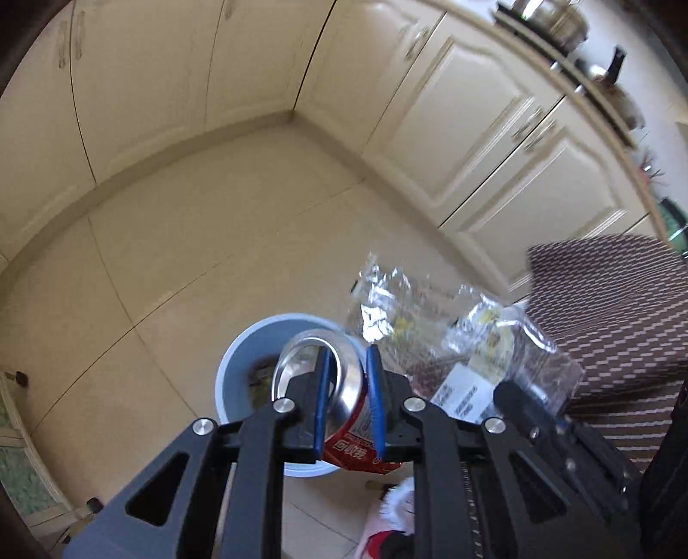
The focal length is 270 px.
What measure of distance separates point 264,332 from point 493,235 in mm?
762

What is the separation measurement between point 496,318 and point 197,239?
2.387ft

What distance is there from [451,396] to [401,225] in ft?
2.89

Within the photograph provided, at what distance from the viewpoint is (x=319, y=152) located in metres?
1.00

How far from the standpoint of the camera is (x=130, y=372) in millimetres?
437

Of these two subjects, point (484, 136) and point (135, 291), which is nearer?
point (135, 291)

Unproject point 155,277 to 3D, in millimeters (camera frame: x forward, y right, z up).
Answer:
(554, -492, 24)

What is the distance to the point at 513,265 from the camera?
774 mm

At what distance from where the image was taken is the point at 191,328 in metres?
0.55

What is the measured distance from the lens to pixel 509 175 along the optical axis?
619 mm

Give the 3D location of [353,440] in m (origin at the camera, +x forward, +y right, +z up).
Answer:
(0.104, 0.003, -0.068)

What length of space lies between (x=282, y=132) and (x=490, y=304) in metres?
1.13

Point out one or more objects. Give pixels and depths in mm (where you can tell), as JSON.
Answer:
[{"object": "wrapper", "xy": [452, 344], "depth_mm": 152}, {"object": "light blue bin", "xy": [241, 366]}, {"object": "crushed red drink can", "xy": [340, 387], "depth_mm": 105}, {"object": "tiled floor", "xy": [172, 258], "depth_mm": 594}]

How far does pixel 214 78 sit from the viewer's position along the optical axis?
553 millimetres

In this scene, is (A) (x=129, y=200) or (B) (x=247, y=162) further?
(B) (x=247, y=162)

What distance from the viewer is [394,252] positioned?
88.5 centimetres

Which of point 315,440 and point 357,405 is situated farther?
point 357,405

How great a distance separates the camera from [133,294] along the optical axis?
51.1 centimetres
